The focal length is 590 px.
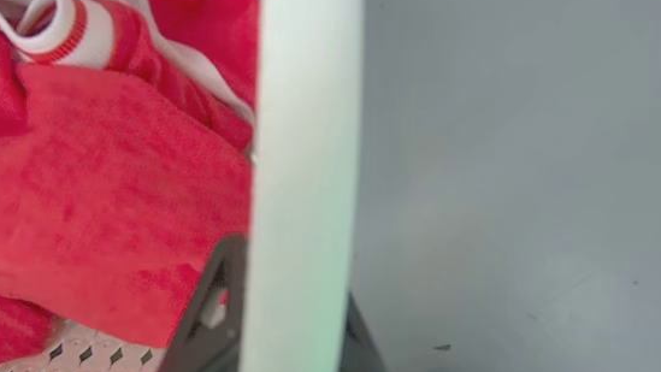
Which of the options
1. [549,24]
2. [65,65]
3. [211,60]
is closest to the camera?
[65,65]

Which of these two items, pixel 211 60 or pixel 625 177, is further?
pixel 625 177

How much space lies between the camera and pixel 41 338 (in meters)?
0.200

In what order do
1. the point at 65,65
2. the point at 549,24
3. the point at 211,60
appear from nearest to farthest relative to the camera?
1. the point at 65,65
2. the point at 211,60
3. the point at 549,24

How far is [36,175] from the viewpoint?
145mm

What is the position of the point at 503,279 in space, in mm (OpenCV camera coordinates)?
(131, 72, 469)

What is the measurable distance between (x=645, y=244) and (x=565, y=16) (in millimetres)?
174

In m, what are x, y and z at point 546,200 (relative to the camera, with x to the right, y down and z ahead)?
(0.154, 0.011, 0.450)

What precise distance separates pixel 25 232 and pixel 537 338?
0.424 meters

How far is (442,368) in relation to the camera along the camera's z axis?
19.42 inches

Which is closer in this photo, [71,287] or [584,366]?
[71,287]

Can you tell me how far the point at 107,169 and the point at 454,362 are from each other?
0.402m

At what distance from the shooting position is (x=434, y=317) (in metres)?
0.483

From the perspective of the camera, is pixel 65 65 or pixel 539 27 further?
pixel 539 27

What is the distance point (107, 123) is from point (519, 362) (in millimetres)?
423

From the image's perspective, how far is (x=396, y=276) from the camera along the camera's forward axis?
478mm

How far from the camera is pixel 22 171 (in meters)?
0.144

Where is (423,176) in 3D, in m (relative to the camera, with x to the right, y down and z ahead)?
(0.067, -0.007, 0.454)

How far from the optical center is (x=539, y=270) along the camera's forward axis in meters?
0.464

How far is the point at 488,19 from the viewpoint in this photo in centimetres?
42.1

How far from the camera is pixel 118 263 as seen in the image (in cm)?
15.5

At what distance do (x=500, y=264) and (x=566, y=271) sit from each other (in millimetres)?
47

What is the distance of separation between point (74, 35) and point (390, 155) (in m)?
0.317
